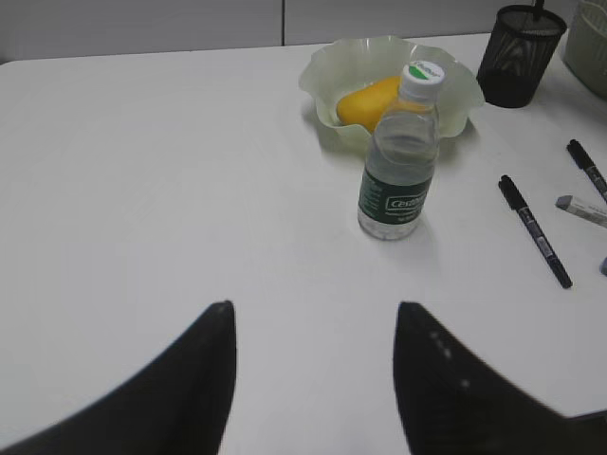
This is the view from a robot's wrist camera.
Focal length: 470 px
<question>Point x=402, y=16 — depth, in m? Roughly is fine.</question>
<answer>0.71 meters.</answer>
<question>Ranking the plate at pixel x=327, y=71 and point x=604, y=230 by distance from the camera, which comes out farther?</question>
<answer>The plate at pixel x=327, y=71.</answer>
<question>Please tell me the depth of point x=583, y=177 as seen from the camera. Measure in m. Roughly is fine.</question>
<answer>0.53 meters.</answer>
